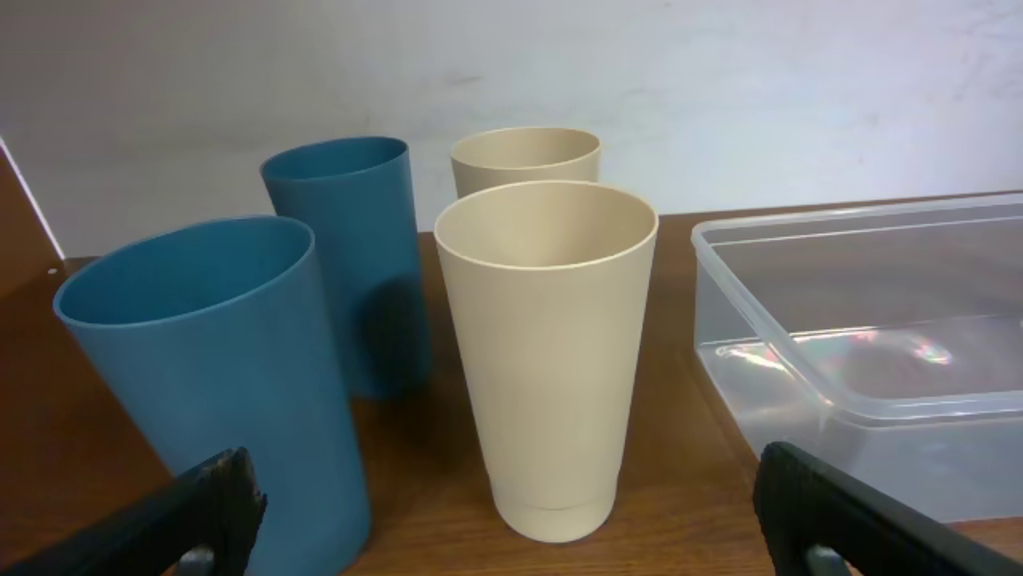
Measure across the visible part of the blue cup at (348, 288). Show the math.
Actual size ≈ 17.8 cm
Endpoints: (332, 142), (360, 396)
Apparent size = sqrt((360 - 332)^2 + (396 - 142)^2) = 256 px
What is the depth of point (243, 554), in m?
0.090
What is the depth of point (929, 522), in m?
0.065
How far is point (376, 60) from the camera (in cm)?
53.5
